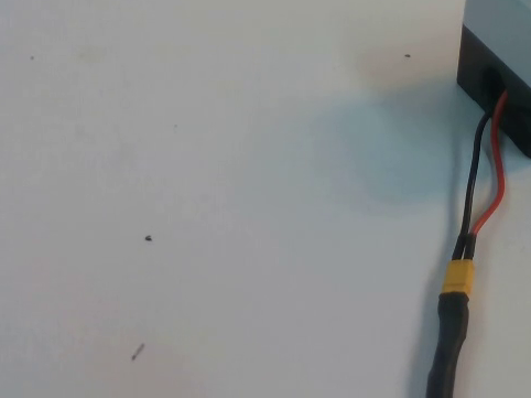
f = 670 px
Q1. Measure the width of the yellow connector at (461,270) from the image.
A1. 1.0cm

